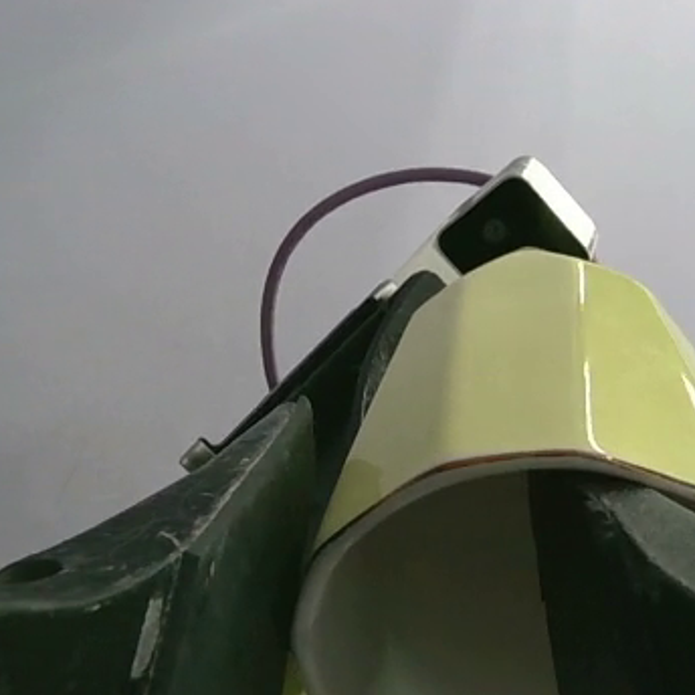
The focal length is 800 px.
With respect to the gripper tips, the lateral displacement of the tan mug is two centimetres to the right.
